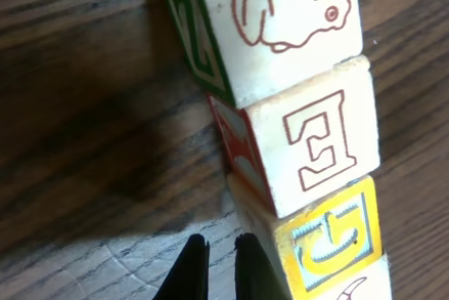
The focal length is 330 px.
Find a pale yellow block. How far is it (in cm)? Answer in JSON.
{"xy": [322, 245], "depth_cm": 8.5}
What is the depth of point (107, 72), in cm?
8.2
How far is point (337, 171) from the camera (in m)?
0.077
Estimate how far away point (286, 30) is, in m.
0.062
